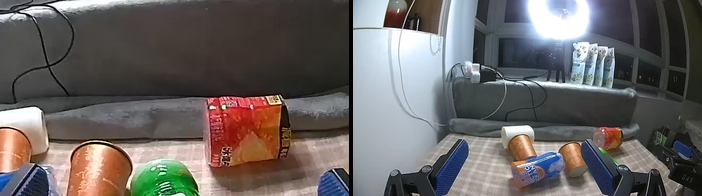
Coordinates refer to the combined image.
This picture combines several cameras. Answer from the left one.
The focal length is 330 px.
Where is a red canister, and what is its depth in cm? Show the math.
Location: (245, 131)
Edge pixels: (242, 96), (251, 163)
Size in the image = sqrt((251 - 242)^2 + (163 - 96)^2) = 68 px
Real size ≈ 7.8 cm
Distance from the camera = focal length * real size / size in the image = 330 * 7.8 / 68 = 37.9 cm
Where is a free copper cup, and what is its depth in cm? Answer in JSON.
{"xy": [95, 189], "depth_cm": 29.6}
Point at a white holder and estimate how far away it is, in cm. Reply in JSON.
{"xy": [19, 118], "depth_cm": 42.2}
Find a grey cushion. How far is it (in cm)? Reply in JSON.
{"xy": [178, 38], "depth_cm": 47.4}
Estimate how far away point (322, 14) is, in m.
0.445
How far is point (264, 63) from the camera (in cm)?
47.9
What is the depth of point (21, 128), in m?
0.416
